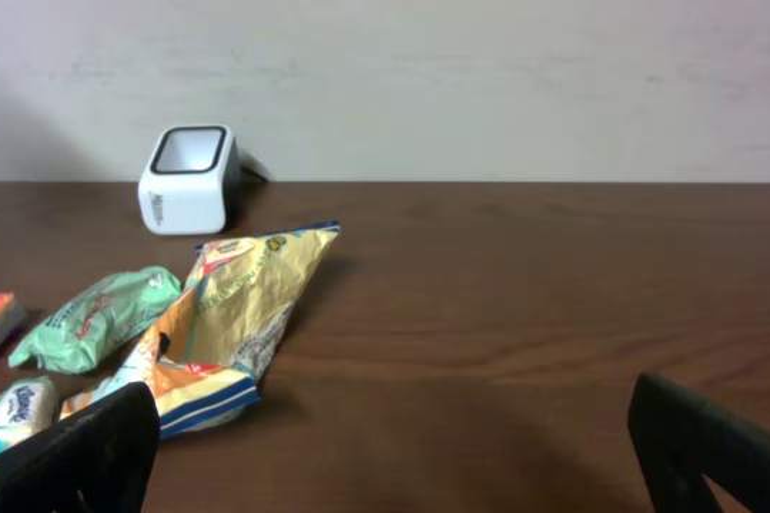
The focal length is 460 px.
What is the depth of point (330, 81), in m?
0.556
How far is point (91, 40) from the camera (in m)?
0.544
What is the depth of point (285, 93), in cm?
56.6
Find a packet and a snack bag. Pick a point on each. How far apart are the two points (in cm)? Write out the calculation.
Packet: pixel (234, 285), depth ≈ 31.6 cm
Snack bag: pixel (113, 311), depth ≈ 34.3 cm
Gap in the image plane ≈ 10.2 cm
Depth gap = 34.3 - 31.6 = 2.7 cm
Total distance = sqrt(gap in the image plane^2 + depth gap^2) = sqrt(10.2^2 + 2.7^2) = 10.6 cm
